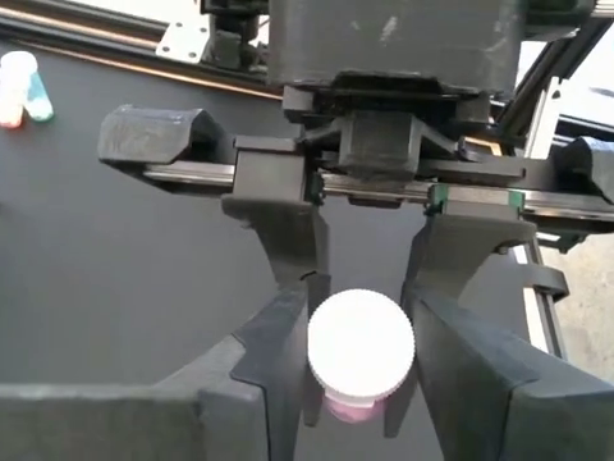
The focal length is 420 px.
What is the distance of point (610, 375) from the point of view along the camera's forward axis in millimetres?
1234

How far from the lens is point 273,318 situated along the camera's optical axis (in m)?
0.083

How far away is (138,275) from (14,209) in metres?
0.129

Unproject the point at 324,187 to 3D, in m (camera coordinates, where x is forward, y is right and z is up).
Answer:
(0.141, 0.006, 0.015)

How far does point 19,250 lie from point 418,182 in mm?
347

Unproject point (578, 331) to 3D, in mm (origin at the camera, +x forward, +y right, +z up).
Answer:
(1303, 880, -325)

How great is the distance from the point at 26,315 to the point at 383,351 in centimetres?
32.3

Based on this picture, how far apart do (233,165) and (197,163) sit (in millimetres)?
12

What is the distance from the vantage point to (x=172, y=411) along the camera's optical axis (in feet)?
0.114

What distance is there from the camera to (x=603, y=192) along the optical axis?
0.357ft

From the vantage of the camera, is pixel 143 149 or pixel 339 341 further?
pixel 143 149

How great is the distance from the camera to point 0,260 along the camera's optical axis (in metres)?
0.339

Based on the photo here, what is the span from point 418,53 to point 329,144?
5.1 centimetres

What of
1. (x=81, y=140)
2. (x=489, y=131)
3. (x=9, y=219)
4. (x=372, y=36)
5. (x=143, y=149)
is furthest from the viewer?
(x=489, y=131)

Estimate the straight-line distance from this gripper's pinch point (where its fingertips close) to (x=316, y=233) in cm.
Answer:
3.2

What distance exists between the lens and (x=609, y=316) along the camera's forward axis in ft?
4.448

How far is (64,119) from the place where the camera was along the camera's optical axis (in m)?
0.430

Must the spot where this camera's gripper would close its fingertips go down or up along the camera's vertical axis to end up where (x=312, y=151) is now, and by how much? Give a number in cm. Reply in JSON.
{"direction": "up", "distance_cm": 4.5}

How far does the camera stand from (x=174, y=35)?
0.506 m

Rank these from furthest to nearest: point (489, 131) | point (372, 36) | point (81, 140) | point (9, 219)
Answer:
point (489, 131) > point (81, 140) > point (9, 219) > point (372, 36)

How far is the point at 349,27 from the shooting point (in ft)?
0.271

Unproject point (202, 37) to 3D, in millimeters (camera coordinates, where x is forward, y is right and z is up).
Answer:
(512, -128, 237)

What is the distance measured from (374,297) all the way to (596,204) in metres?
0.074

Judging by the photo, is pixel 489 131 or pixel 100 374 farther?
pixel 489 131

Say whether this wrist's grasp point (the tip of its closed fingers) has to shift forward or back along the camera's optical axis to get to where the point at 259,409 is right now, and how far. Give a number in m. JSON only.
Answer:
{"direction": "back", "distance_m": 0.051}

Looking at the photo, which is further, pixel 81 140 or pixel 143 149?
pixel 81 140

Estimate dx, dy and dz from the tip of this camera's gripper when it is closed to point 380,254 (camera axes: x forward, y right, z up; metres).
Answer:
(0.294, 0.059, -0.003)
